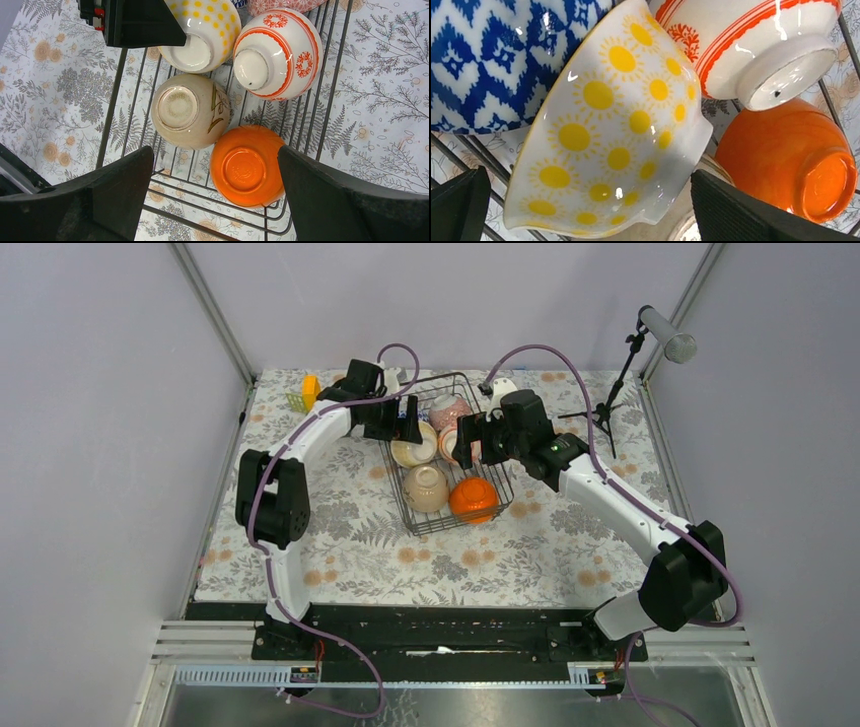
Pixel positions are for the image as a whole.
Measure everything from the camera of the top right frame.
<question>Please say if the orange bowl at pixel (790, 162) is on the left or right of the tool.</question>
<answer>right</answer>
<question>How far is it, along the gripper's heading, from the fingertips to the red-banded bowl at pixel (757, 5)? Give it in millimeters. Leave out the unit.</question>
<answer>63</answer>
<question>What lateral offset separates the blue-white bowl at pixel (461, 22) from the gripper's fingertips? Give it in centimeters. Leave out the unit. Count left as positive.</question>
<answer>3.7</answer>
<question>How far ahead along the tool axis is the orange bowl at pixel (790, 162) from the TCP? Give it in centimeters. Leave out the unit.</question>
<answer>6.0</answer>
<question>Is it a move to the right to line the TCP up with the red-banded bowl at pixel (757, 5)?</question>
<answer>Yes.</answer>
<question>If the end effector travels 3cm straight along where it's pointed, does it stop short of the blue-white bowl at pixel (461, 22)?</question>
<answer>No.</answer>
